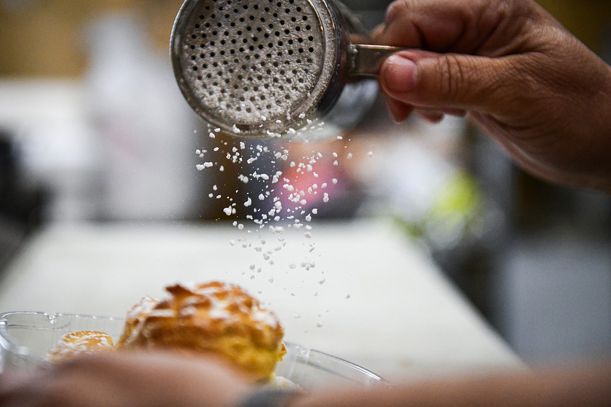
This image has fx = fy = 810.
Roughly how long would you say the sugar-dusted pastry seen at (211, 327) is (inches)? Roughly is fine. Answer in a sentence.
I make the sugar-dusted pastry seen at (211, 327) about 3 in.
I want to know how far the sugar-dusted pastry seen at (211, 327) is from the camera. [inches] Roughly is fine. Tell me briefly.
Approximately 15 in.
